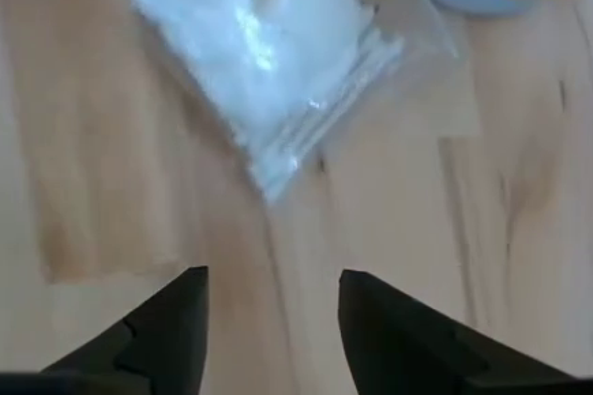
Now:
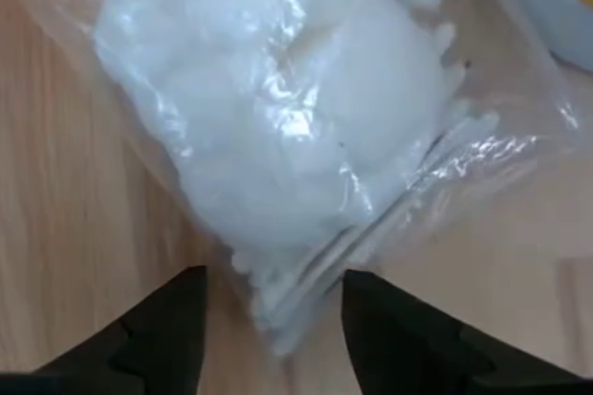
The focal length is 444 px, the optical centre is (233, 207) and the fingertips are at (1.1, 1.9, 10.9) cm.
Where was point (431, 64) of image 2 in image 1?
[350, 4]
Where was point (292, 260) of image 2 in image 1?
[275, 133]
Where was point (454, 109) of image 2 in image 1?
[370, 35]
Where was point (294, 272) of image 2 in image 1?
[277, 143]
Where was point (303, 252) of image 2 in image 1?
[281, 128]
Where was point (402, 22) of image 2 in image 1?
out of view
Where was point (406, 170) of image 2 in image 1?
[340, 76]
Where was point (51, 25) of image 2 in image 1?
out of view
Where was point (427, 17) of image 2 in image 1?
out of view
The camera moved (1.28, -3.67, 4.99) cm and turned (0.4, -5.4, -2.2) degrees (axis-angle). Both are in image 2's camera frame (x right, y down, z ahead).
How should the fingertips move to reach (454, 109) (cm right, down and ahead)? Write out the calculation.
Match in image 1: (370, 35)
Lens distortion: small
Corrected for the turn = (370, 35) rotated by (-0.4, 5.4, 2.2) degrees = (424, 39)
Disparity in y = 39 - 109 = -70 px
Pixels from centre = 39 - 207 = -168 px
Depth = (focal length * move down - pixels from centre * move ahead) / disparity = (444 * (-3.67) - (-168) * 4.99) / (-70) = (-1629.48 - (-838.32)) / (-70) = -791.16 / (-70) = 11.3 cm
Right of the camera = (x - centre x) * depth / focal length = (454 - 233) * 11.3 / 444 = 5.6 cm
Down from the camera = (y - centre y) * depth / focal length = (109 - 207) * 11.3 / 444 = -2.5 cm
From the fingertips = (right, down, depth) - fingertips = (5.6, -2.5, 11.3) - (1.1, 1.9, 10.9) = (4.5, -4.4, 0.4) cm
Between the fingers? no
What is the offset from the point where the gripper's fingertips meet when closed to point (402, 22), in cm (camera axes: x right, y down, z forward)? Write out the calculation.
Match in image 1: out of view, so can't triangulate
Estimated depth ~ 9.0 cm
Right of the camera = (x - centre x) * depth / focal length = (402 - 233) * 9.0 / 444 = 3.4 cm
Down from the camera = (y - centre y) * depth / focal length = (22 - 207) * 9.0 / 444 = -3.8 cm
From the fingertips = (right, down, depth) - fingertips = (3.4, -3.8, 9.0) - (1.1, 1.9, 10.9) = (2.3, -5.7, -1.9) cm
Between the fingers? no
